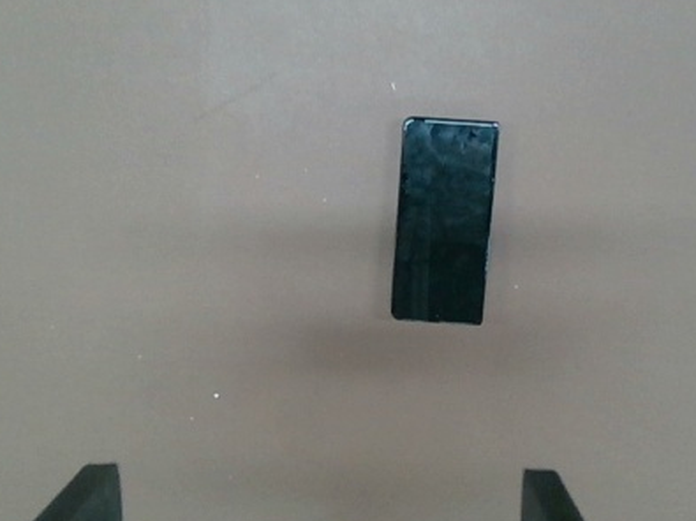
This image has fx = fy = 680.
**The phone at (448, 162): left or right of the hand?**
Right.

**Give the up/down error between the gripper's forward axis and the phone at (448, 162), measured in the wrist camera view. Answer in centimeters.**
Up 7.4cm.

